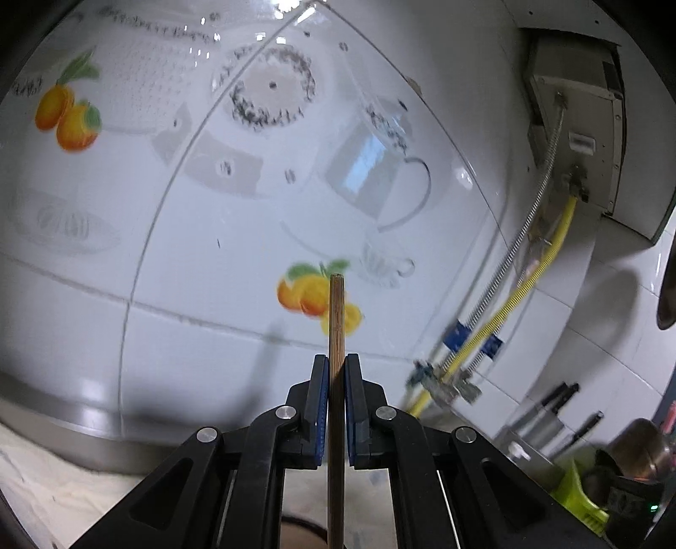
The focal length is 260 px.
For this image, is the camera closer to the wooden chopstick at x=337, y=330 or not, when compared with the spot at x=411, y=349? yes
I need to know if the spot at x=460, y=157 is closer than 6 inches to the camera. no
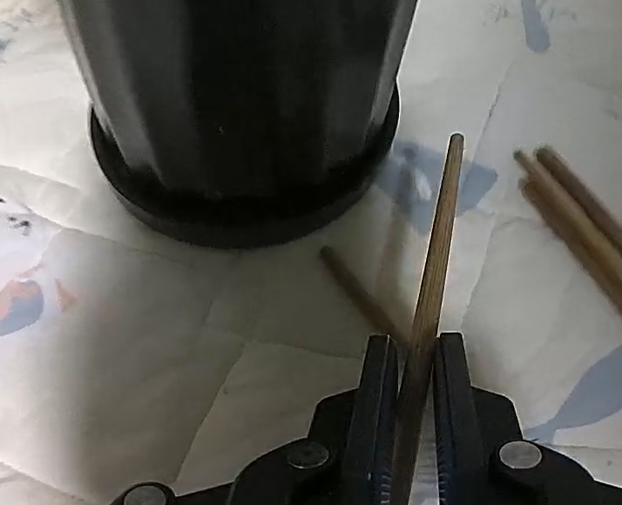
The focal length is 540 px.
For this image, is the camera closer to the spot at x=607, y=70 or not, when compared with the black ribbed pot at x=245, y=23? no
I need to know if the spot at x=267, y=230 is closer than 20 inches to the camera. yes
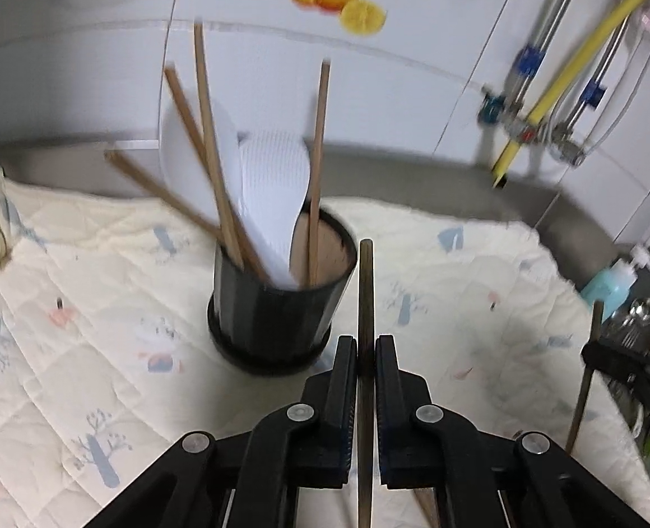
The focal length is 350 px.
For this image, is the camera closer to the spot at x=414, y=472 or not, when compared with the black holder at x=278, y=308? yes
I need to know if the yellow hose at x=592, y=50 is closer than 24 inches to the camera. yes
